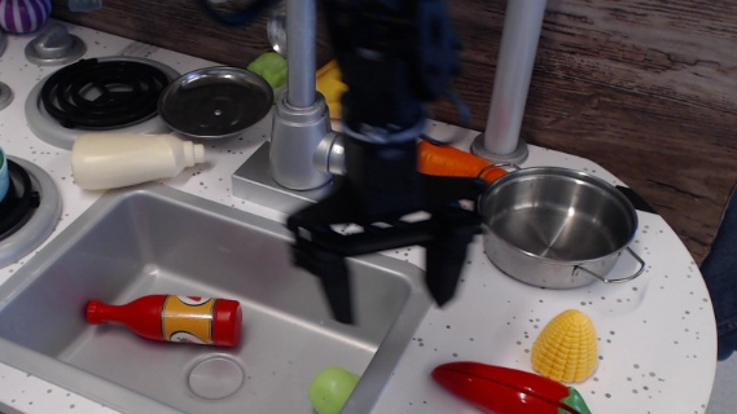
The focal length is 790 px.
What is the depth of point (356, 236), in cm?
39.2
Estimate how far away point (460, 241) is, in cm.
38.9
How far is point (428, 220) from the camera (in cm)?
39.7
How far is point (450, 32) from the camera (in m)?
0.33
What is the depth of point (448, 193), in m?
0.38
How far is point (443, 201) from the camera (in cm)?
37.8
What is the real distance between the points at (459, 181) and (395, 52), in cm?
8.7
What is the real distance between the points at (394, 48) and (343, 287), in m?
0.12
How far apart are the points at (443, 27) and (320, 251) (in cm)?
11.6
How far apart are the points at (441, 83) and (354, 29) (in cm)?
4.5
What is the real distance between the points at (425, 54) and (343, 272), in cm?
11.6
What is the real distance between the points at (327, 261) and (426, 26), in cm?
12.1
